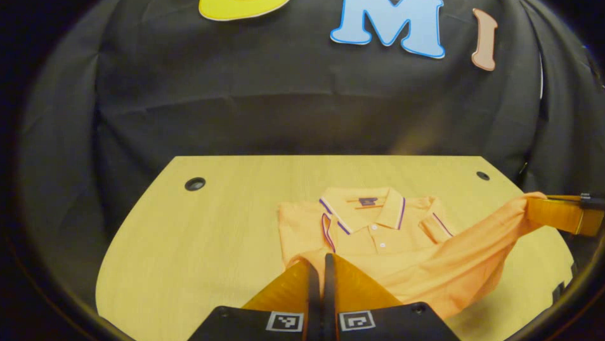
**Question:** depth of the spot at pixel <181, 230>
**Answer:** Approximately 334 mm.

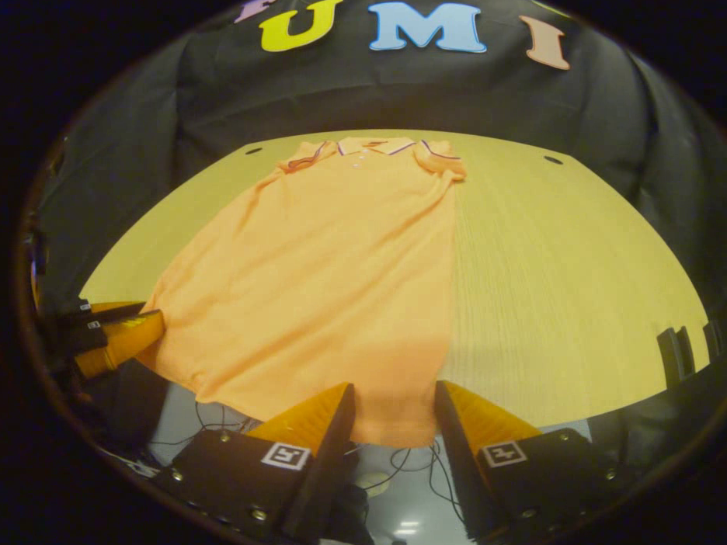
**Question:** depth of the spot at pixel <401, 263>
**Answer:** Approximately 219 mm.

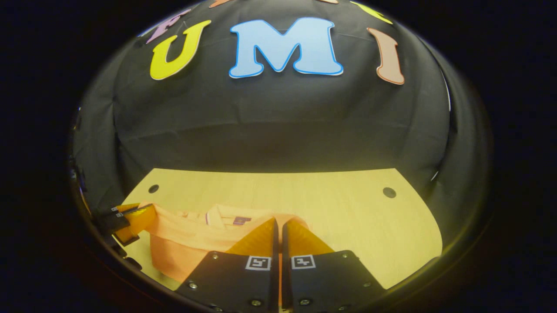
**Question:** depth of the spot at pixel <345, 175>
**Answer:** Approximately 438 mm.

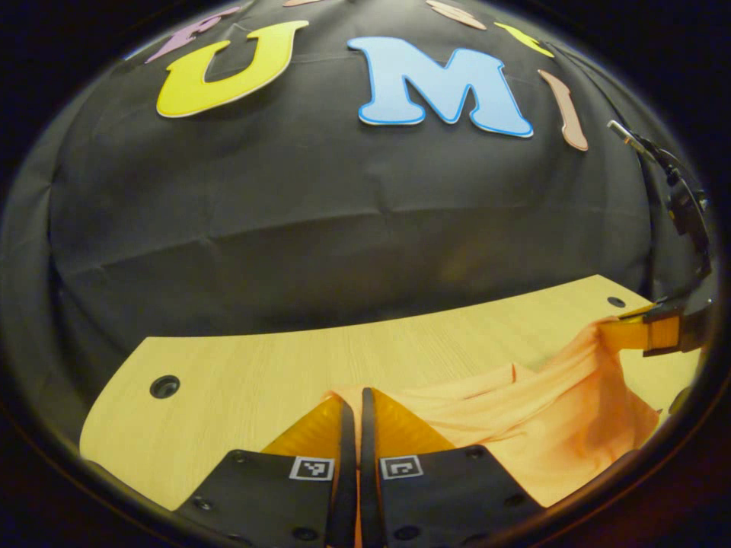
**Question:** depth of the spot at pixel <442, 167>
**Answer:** Approximately 362 mm.

